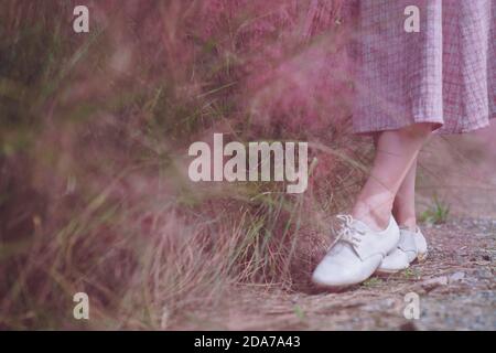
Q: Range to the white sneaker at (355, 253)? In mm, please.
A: 2231 mm.
